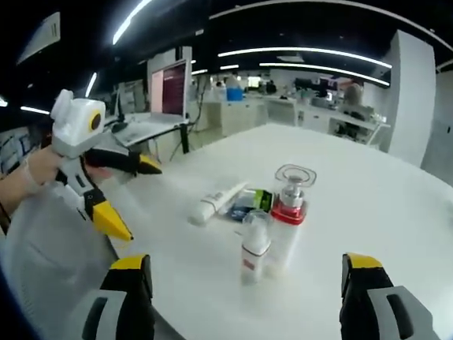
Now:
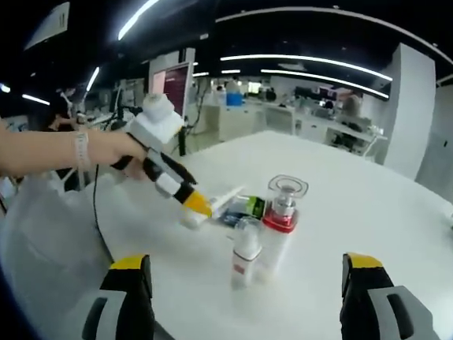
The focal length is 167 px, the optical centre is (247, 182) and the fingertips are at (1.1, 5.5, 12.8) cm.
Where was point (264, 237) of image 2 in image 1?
[273, 230]
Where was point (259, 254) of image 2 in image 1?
[268, 248]
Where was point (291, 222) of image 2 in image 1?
[300, 214]
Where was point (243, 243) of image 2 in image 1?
[251, 237]
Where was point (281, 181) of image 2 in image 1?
[288, 170]
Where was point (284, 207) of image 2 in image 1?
[293, 197]
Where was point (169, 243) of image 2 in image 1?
[176, 242]
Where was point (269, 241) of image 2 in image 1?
[278, 234]
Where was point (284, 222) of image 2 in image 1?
[292, 213]
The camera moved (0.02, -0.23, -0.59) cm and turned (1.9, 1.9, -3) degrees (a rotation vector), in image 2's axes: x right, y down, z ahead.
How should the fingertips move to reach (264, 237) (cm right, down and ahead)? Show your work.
Same point in image 1: (273, 230)
Lens distortion: small
Without the rotation = (273, 230) rotated by (-1.9, -1.9, 3) degrees = (265, 237)
Shift in x = 265 − 264 = 1 px, too small to triangulate
Estimated depth ≈ 18.4 cm
Right of the camera ≈ 2.0 cm
Down from the camera ≈ 6.3 cm
Offset = (right, down, depth) − fingertips = (2.0, 6.3, 18.4) − (1.1, 5.5, 12.8) = (0.9, 0.8, 5.6) cm
Between the fingers? no
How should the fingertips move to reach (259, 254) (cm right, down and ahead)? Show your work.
Same point in image 1: (268, 248)
Lens distortion: small
Without the rotation = (268, 248) rotated by (-1.9, -1.9, 3) degrees = (259, 255)
Shift in y = 255 − 254 = 1 px, too small to triangulate
Estimated depth ≈ 19.2 cm
Right of the camera ≈ 1.5 cm
Down from the camera ≈ 8.8 cm
Offset = (right, down, depth) − fingertips = (1.5, 8.8, 19.2) − (1.1, 5.5, 12.8) = (0.4, 3.3, 6.4) cm
Between the fingers? no
